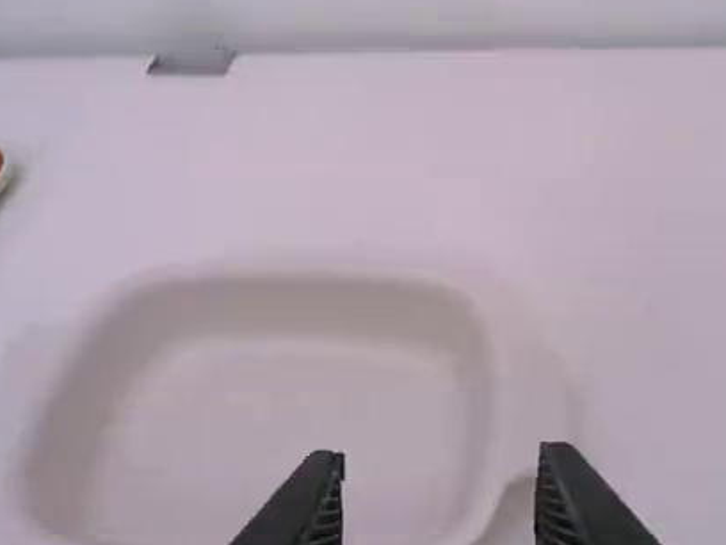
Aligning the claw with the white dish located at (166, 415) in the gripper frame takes 13 cm left and 14 cm down.
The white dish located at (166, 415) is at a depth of 31 cm.
